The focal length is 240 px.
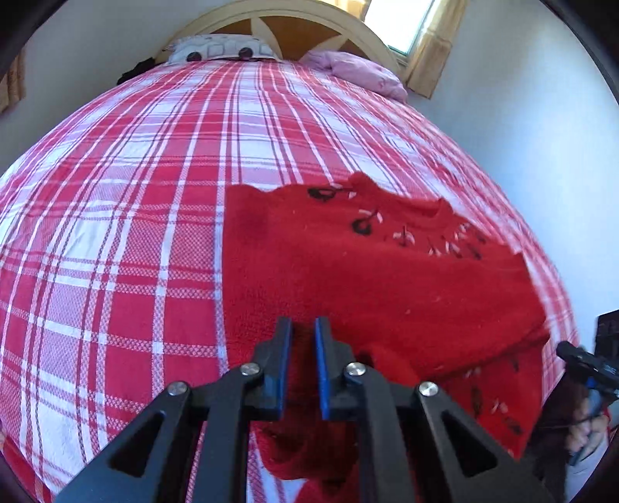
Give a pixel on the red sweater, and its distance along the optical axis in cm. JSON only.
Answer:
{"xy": [368, 279], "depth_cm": 16.1}

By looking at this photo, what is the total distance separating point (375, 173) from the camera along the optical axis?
317mm

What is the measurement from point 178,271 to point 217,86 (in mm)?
562

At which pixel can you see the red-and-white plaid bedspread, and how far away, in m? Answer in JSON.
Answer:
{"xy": [135, 231], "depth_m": 0.156}

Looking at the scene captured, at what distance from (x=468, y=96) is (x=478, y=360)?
8.151 feet

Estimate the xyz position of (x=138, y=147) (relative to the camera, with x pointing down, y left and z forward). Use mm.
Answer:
(-153, 215, 228)

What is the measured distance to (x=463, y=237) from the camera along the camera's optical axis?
26.6cm

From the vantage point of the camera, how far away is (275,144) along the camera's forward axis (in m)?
0.291

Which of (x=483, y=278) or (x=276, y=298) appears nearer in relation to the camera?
(x=276, y=298)

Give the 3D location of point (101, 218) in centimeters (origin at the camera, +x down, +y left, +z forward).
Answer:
(-4.2, 18.1, 15.3)

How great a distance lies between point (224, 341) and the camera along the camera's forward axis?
0.130 m

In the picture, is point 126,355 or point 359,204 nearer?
point 126,355

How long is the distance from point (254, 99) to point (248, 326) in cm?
47.2

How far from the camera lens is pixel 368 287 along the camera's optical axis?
0.157m

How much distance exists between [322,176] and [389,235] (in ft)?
0.349

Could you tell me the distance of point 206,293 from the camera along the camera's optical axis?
0.145m

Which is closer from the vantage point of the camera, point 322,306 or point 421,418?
point 421,418

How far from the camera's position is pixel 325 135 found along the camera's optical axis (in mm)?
354

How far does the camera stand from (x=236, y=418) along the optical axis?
53 millimetres
